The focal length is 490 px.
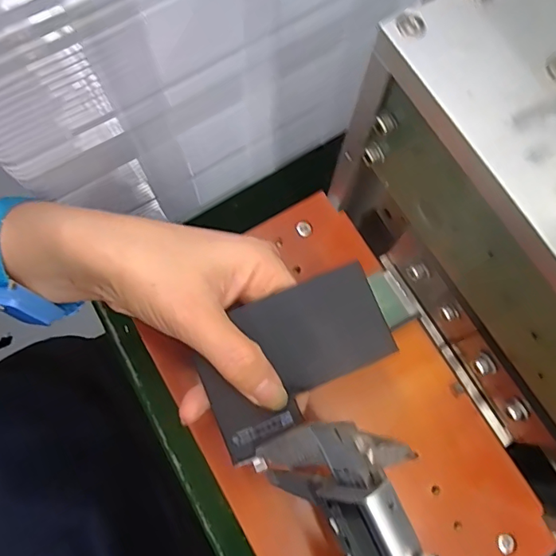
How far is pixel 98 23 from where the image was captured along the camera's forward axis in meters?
0.201

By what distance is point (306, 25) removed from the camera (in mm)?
277

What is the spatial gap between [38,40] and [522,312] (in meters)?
0.217

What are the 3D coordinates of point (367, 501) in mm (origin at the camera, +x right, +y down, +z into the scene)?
(29, 73, 161)

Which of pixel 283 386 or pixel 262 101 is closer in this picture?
pixel 283 386

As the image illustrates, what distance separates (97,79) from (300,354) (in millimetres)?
159

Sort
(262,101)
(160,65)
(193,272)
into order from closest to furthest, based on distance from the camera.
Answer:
(193,272)
(160,65)
(262,101)

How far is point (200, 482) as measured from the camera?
359 millimetres

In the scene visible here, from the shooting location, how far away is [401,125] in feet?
0.660

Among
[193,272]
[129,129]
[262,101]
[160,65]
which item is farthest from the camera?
[262,101]

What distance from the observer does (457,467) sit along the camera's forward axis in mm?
261

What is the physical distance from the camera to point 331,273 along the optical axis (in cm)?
23.0

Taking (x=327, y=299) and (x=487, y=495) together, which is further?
(x=487, y=495)

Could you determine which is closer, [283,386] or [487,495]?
[283,386]

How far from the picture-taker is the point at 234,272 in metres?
0.225

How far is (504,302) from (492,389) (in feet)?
0.214

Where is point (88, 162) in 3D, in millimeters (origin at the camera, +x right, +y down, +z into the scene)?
(-106, -65, 275)

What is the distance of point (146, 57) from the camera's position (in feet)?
0.760

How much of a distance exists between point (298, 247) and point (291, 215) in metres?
0.020

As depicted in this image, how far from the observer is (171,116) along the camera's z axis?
280mm

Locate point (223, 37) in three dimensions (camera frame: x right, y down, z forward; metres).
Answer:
(-0.028, -0.122, 0.248)

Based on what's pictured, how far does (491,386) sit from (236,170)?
0.787ft

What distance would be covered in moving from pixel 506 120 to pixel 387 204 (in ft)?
0.351
